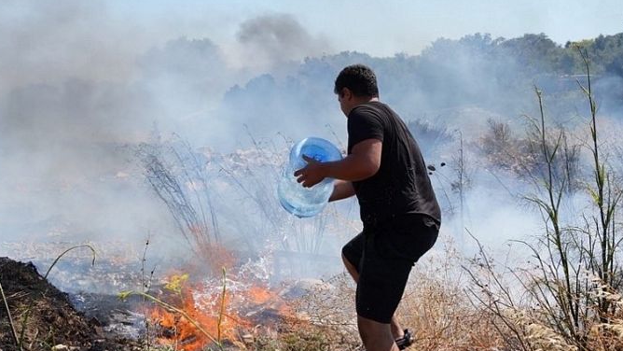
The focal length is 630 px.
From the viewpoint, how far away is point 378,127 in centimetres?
304

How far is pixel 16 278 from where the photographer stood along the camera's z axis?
17.2 feet

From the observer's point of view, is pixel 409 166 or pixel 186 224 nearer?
pixel 409 166

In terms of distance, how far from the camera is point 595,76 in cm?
1663

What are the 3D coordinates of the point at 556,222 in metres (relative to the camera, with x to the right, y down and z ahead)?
(1.08, 0.21, 2.80)

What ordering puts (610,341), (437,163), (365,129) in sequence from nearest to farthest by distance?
(610,341), (365,129), (437,163)

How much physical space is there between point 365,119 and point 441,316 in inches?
67.6

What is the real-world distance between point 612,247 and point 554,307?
1.71 ft

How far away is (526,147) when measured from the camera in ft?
42.2

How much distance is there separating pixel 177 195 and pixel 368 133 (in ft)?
26.2

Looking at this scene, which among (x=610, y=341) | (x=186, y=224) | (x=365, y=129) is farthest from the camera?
(x=186, y=224)

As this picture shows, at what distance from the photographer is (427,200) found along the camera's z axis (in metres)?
3.21

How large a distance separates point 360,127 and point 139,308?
4.09 meters

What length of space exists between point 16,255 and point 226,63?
12.7 meters

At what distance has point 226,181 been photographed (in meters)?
11.7

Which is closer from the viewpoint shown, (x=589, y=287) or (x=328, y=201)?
(x=589, y=287)

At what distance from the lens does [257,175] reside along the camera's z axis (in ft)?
36.8

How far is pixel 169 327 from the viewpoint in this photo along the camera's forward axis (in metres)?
5.22

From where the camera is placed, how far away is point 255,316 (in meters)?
5.86

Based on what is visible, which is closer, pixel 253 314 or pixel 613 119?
pixel 253 314

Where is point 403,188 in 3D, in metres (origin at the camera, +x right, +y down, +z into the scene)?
(0.45, 0.06, 3.12)

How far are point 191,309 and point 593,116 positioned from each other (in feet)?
12.5

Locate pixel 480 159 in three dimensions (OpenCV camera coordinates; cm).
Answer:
(361, -35, 1351)
